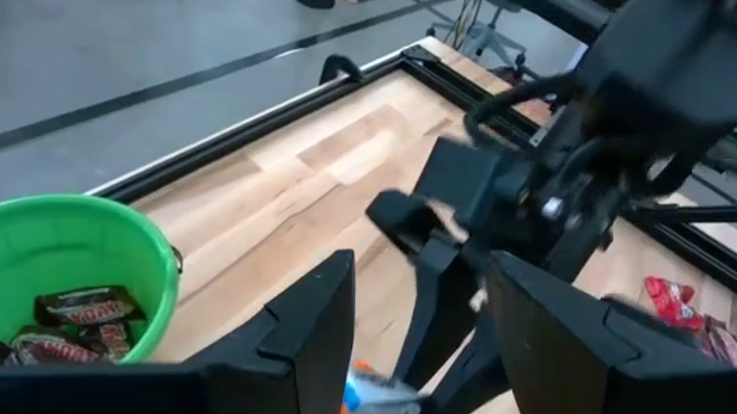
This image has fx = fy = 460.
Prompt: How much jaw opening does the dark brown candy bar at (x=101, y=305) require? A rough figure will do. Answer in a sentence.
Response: The real-world width of the dark brown candy bar at (x=101, y=305) is close to 31 mm.

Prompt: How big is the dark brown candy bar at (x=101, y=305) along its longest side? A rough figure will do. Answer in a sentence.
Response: The real-world length of the dark brown candy bar at (x=101, y=305) comes to approximately 79 mm.

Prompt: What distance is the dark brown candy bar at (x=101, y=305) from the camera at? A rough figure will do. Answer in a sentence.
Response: The picture puts the dark brown candy bar at (x=101, y=305) at a depth of 383 mm.

